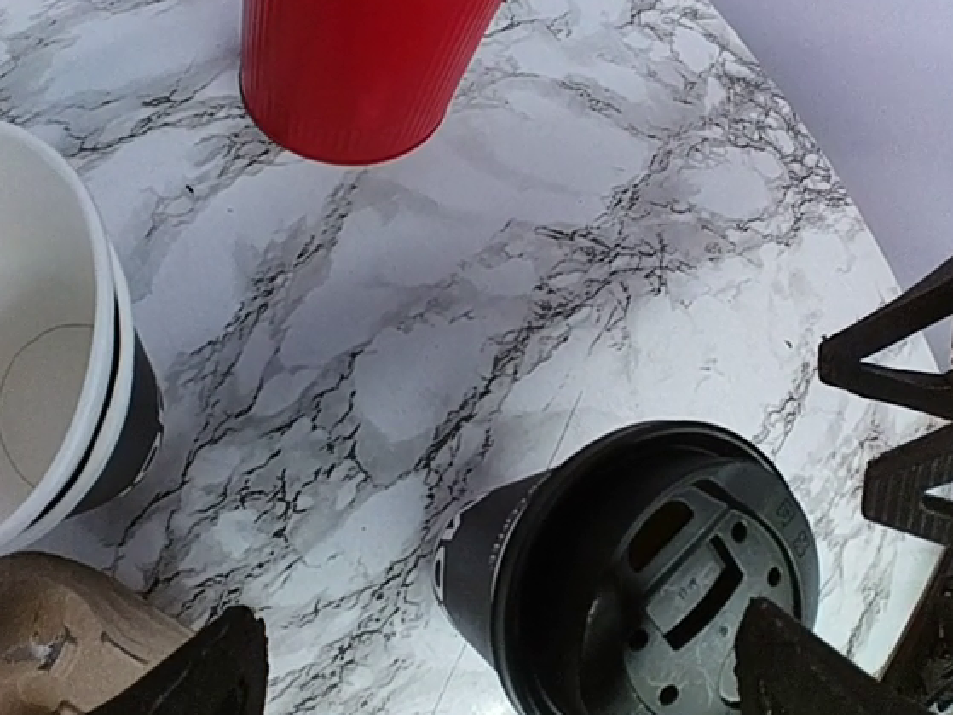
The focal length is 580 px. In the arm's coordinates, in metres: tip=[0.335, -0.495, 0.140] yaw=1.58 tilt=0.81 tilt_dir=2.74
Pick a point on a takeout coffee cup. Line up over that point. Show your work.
Takeout coffee cup: pixel (46, 377)
Where the gripper would land: (373, 574)
Gap right in the image ≈ -0.125 m
Gap up in the image ≈ 0.060 m
Image right, in the arm's axes = (cos(yaw), sin(yaw)) = (cos(1.58), sin(1.58)) = (-0.009, 1.000)
Image up, in the arm's axes = (-sin(yaw), cos(yaw)) = (-1.000, -0.009)
Move = gap right × image right + gap up × image up = -0.125 × (-0.009, 1.000) + 0.060 × (-1.000, -0.009) = (-0.059, -0.126) m
Target = tip + move = (0.335, -0.495) + (-0.059, -0.126) = (0.276, -0.621) m
Length of the move = √((-0.059)² + (-0.126)²) = 0.139 m
Lined up already (within 0.02 m)? 0.139 ≥ 0.02, so no
